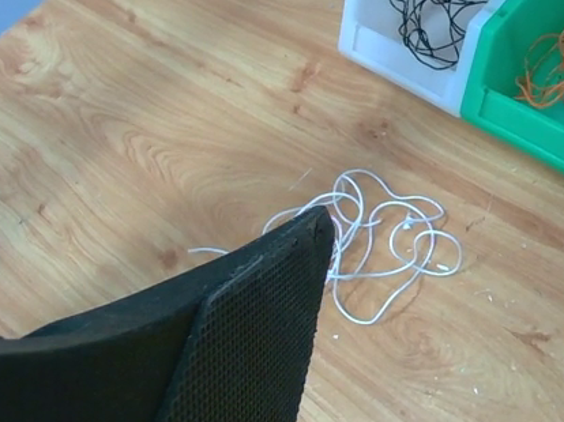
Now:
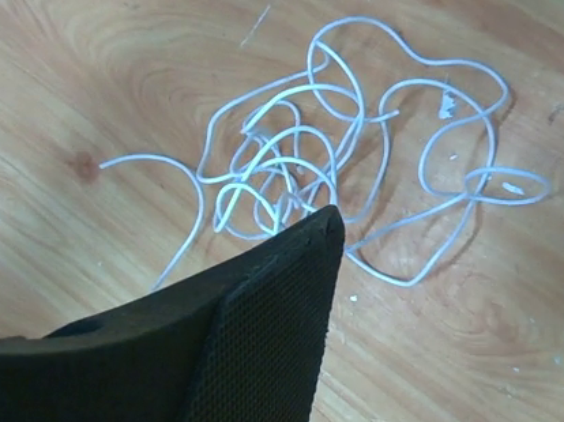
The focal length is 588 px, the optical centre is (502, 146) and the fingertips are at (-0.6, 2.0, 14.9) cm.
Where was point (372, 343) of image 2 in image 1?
[343, 364]
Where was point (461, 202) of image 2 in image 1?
[409, 270]
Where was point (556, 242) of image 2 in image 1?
[466, 298]
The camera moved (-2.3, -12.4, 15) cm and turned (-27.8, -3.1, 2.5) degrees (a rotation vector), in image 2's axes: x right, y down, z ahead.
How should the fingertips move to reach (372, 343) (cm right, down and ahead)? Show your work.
In image 1: (343, 364)
Lens distortion: small
With the camera's turn undone = (343, 364) rotated by (27.8, 3.1, -2.5) degrees = (388, 74)
Parallax in y = 74 − 343 = -269 px
Pixels from centre = 74 − 146 = -72 px
Depth = (focal length × move down − pixels from centre × move ahead) / parallax = (588 × (-12.4) − (-72) × 15) / (-269) = (-7291.2 − (-1080)) / (-269) = -6211.2 / (-269) = 23.1 cm
Right of the camera = (x − centre x) × depth / focal length = (372 − 502) × 23.1 / 588 = -5.1 cm
Down from the camera = (y − centre y) × depth / focal length = (343 − 146) × 23.1 / 588 = 7.7 cm
From the fingertips = (right, down, depth) − fingertips = (-5.1, 7.7, 23.1) − (-0.6, 2.0, 14.9) = (-4.5, 5.7, 8.2) cm
Is that point where the fingertips would close? no
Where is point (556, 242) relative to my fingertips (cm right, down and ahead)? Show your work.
In image 1: (466, 298)
Lens distortion: small
With the camera's turn undone = (466, 298) rotated by (27.8, 3.1, -2.5) degrees = (499, 8)
Parallax in y = 8 − 242 = -234 px
Pixels from centre = 8 − 146 = -138 px
Depth = (focal length × move down − pixels from centre × move ahead) / parallax = (588 × (-12.4) − (-138) × 15) / (-234) = (-7291.2 − (-2070)) / (-234) = -5221.2 / (-234) = 22.3 cm
Right of the camera = (x − centre x) × depth / focal length = (556 − 502) × 22.3 / 588 = 2.0 cm
Down from the camera = (y − centre y) × depth / focal length = (242 − 146) × 22.3 / 588 = 3.6 cm
From the fingertips = (right, down, depth) − fingertips = (2.0, 3.6, 22.3) − (-0.6, 2.0, 14.9) = (2.6, 1.6, 7.4) cm
Is that point where the fingertips would close? no
